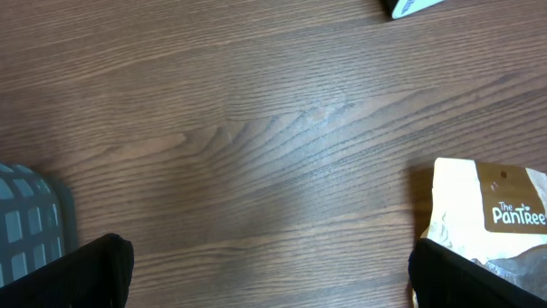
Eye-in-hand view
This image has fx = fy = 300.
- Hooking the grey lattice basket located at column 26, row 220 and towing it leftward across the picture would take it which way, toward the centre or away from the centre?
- Away from the centre.
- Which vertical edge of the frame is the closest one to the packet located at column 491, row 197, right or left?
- Right.
